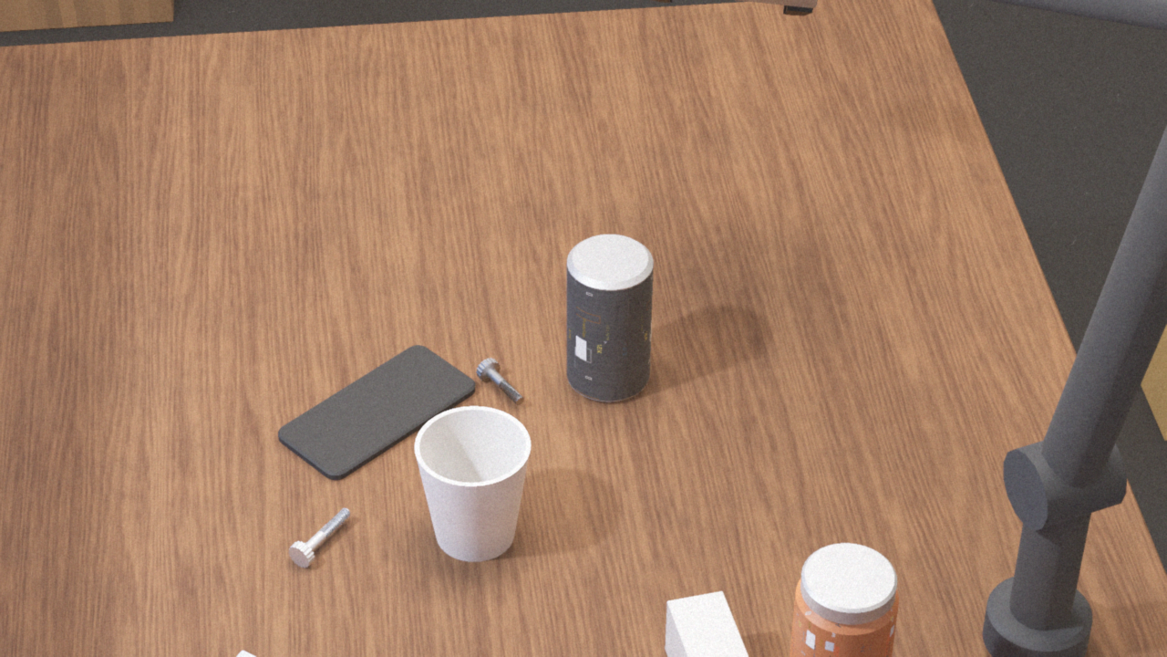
[request] Estimate the camera's range to the jar at (845, 604). Give it in feet. Tell me briefly.
[reply] The camera is separated from the jar at (845, 604) by 5.2 ft.
[request] If I'm looking through this camera, how far away is the phone at (376, 411) (feet)? Tell me briefly.
[reply] Relative to the camera, the phone at (376, 411) sits at a depth of 6.3 ft.
[request] What's the camera's distance to the spot at (318, 78) (feet)? Tell me briefly.
[reply] Measured from the camera, the spot at (318, 78) is 7.5 ft away.
[request] Is it the case that the cup at (473, 458) is closer to the camera than the spot at (398, 148)? Return a boolean.
[reply] true
